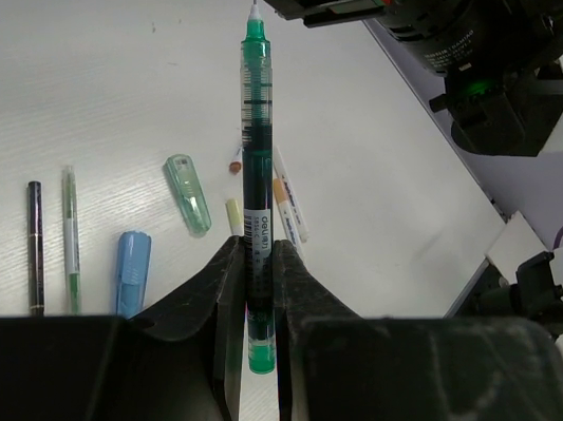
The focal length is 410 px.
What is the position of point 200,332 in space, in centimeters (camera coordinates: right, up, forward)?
(-1.3, -1.9, 6.5)

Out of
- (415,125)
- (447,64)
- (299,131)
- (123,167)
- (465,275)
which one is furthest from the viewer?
(415,125)

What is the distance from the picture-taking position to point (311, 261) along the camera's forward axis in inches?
18.77

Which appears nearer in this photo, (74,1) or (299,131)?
(74,1)

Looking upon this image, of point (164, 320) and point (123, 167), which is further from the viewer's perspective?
point (123, 167)

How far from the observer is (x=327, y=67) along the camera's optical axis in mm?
660

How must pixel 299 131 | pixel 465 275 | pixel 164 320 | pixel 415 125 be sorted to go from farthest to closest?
1. pixel 415 125
2. pixel 465 275
3. pixel 299 131
4. pixel 164 320

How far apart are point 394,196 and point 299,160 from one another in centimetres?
16.9

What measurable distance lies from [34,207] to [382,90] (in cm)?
58.4

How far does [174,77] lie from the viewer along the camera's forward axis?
18.81 inches

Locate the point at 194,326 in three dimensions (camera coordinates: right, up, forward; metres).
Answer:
(-0.015, -0.020, 0.071)

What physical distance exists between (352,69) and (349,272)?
0.374 m

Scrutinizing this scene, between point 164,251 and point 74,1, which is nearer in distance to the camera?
point 164,251

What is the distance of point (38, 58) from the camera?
0.394 metres

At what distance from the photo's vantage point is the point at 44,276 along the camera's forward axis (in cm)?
32.2

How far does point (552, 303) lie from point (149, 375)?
55.0cm

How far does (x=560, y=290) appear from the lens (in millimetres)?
473

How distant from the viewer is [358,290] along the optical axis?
1.630 feet

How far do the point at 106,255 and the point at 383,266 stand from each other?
34.0cm

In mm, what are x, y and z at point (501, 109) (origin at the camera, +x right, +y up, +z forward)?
(137, 63, 256)

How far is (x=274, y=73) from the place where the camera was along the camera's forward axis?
0.581m

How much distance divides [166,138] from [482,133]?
305mm

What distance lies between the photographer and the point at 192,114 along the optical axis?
469mm
